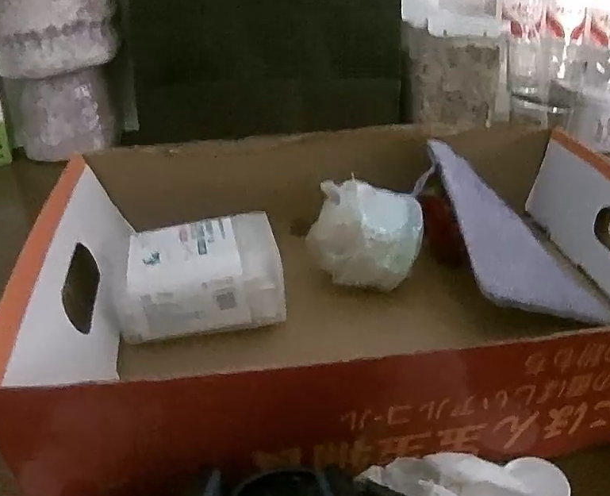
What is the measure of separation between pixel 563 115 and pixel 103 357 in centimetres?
50.4

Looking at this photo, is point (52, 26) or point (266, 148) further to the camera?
point (52, 26)

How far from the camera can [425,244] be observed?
37.9cm

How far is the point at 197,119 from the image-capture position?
0.561 m

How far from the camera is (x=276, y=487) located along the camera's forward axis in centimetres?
13.3

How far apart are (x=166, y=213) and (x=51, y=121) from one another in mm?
255

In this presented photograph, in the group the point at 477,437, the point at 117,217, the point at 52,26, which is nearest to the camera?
the point at 477,437

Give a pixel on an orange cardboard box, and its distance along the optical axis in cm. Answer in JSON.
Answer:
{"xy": [433, 405], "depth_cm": 19.0}

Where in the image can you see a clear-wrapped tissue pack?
[202,277]

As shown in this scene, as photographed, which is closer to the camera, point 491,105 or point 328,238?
point 328,238

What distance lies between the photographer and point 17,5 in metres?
0.477

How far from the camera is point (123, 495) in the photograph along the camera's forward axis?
19.0 cm

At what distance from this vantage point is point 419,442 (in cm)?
19.8

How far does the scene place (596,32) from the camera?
0.617 m

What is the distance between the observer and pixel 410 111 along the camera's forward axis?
59.4 cm

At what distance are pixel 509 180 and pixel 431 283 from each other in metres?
0.125

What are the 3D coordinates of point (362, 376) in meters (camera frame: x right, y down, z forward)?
(0.018, 0.039, 0.178)

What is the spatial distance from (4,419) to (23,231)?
0.996 ft

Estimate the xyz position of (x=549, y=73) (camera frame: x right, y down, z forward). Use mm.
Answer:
(275, -203, 610)
